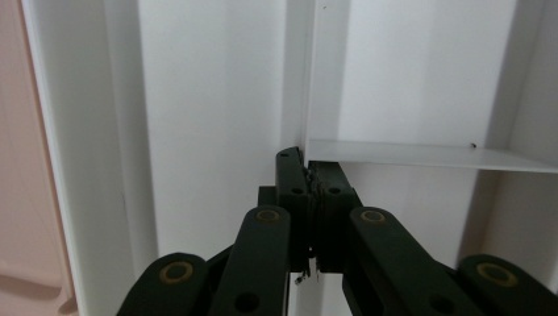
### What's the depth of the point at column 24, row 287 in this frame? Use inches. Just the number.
6.7

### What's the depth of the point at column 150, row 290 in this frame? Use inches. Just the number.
2.1

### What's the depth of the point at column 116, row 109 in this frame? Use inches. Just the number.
6.4

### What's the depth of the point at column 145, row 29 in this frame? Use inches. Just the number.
5.7

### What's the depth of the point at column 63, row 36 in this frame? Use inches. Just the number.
4.9

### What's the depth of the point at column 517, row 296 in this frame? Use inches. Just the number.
2.0

